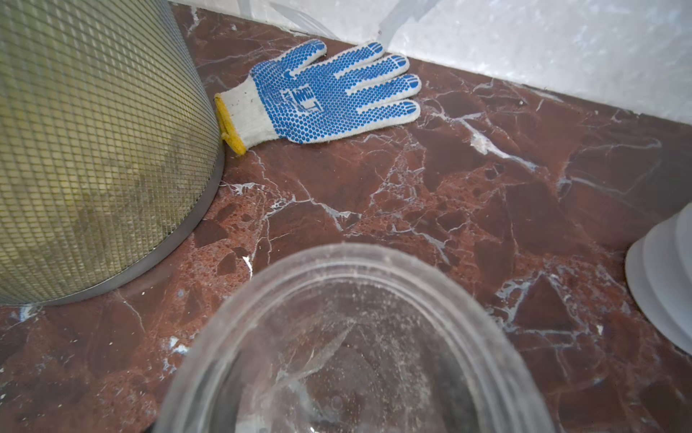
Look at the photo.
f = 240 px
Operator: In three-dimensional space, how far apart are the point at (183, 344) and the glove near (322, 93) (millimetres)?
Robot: 243 millimetres
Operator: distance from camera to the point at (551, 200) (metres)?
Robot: 0.219 metres
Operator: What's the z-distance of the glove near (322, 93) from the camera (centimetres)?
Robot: 26.1 centimetres
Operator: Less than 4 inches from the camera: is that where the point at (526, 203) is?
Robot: no
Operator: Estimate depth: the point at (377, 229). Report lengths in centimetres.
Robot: 20.3 centimetres
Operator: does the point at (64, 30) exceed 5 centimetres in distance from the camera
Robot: yes
